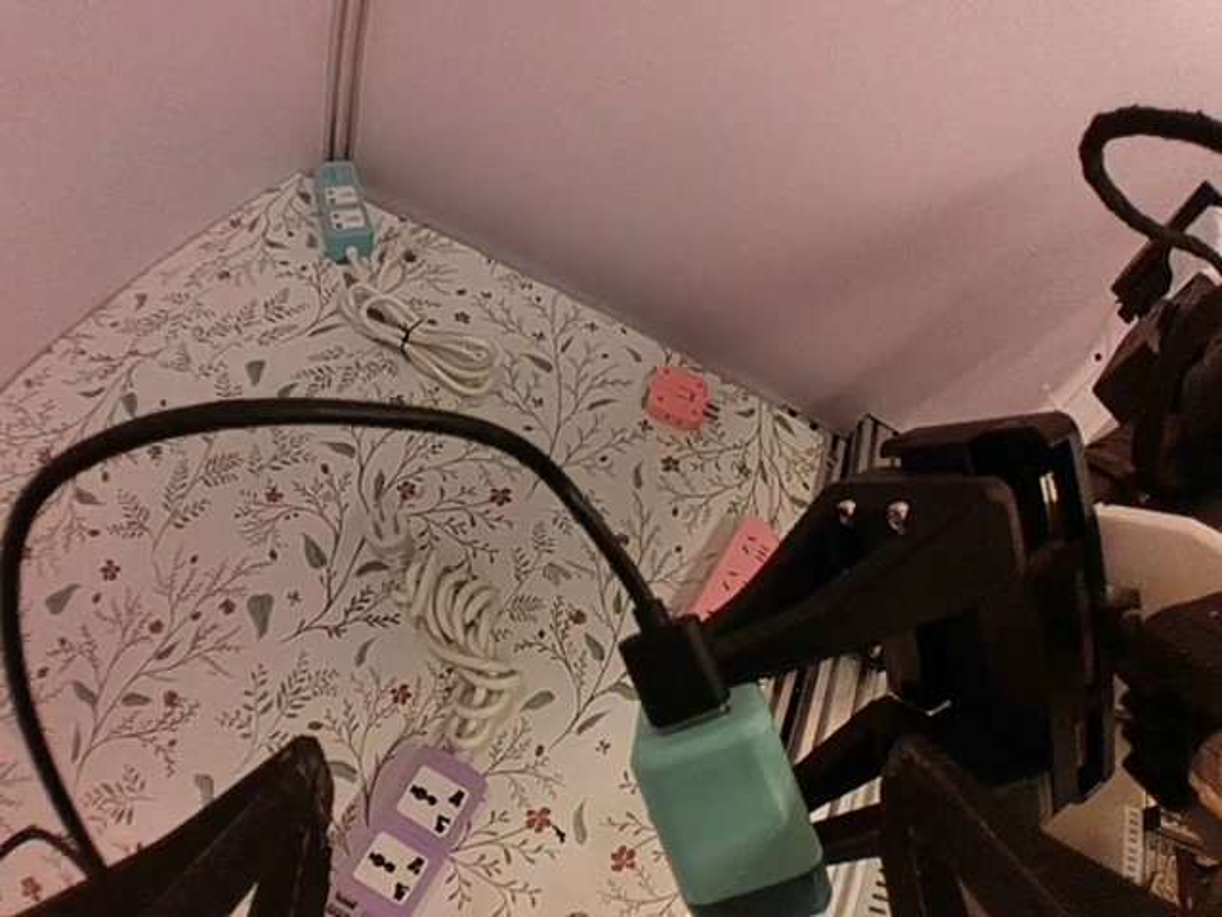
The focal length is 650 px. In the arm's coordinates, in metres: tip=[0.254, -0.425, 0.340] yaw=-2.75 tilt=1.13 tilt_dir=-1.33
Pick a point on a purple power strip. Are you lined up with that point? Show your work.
Purple power strip: pixel (392, 868)
Going straight down, the gripper lands at: (443, 856)
Error right in the image ≈ -0.028 m
Error up in the image ≈ -0.011 m
Image right, in the arm's axes = (cos(yaw), sin(yaw)) = (cos(-2.75), sin(-2.75)) = (-0.924, -0.382)
Image up, in the arm's axes = (-sin(yaw), cos(yaw)) = (0.382, -0.924)
Move = error right × image right + error up × image up = -0.028 × (-0.924, -0.382) + (-0.011) × (0.382, -0.924) = (0.022, 0.021) m
New position = tip + move = (0.254, -0.425) + (0.022, 0.021) = (0.276, -0.404) m
Distance to move = √(0.022² + 0.021²) = 0.030 m
Lined up (within 0.02 m)? 0.030 ≥ 0.02, so no
